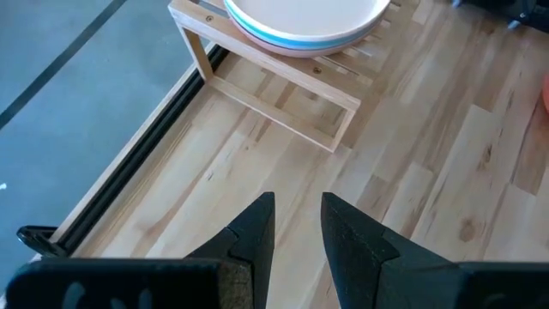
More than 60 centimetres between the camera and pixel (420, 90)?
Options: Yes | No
No
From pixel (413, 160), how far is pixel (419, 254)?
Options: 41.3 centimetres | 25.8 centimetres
41.3 centimetres
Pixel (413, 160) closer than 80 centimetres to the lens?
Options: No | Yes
Yes
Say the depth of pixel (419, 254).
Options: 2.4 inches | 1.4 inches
2.4 inches
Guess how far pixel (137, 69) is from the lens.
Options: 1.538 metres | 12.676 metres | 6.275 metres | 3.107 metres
1.538 metres
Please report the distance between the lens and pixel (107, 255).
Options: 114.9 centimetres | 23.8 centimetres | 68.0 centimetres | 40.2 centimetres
40.2 centimetres
